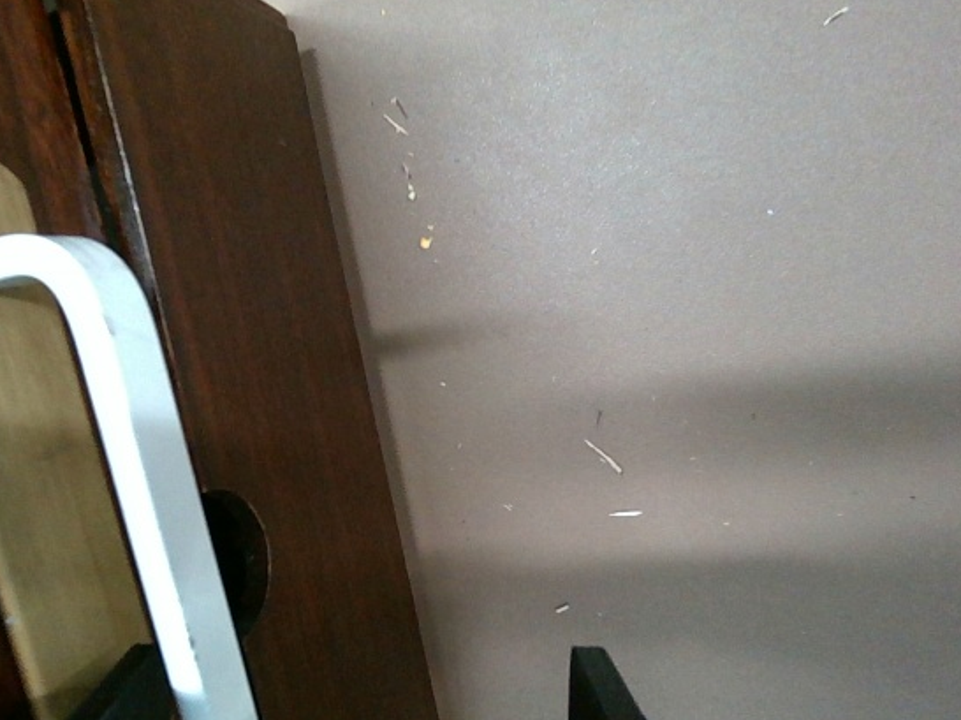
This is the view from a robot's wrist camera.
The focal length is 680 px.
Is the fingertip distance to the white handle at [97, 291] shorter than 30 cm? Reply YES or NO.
YES

